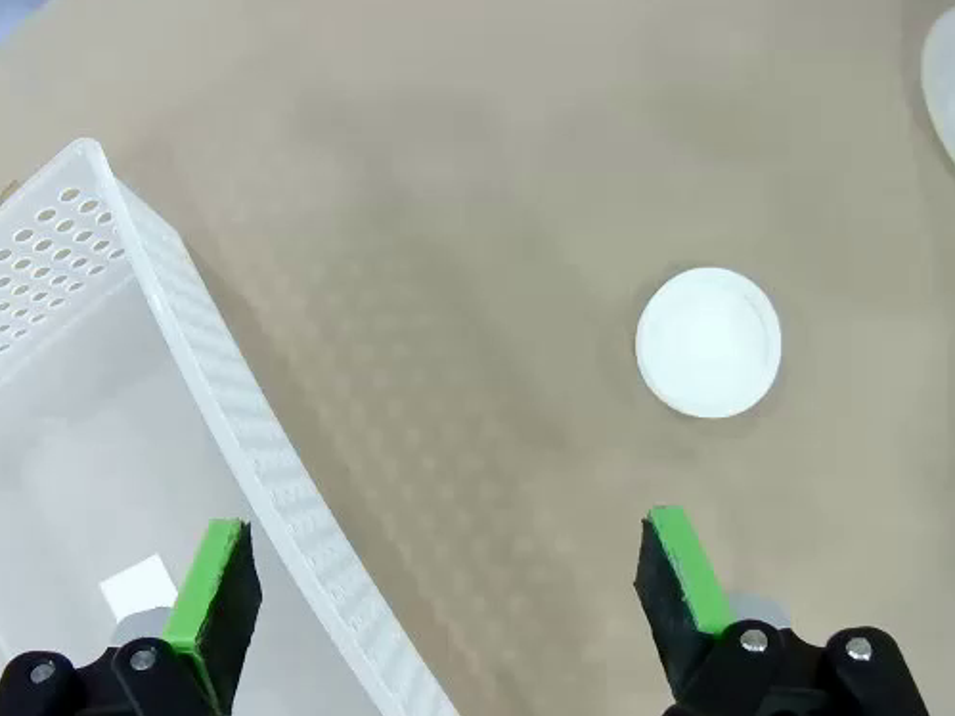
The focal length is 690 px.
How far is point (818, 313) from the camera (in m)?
0.247
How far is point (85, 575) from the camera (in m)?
0.260
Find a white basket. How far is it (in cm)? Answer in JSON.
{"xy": [232, 441], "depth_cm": 18.9}
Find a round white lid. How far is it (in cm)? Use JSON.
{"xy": [710, 345], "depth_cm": 24.2}
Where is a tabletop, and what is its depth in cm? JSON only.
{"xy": [473, 117], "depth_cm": 26.9}
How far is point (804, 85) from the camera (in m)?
0.260
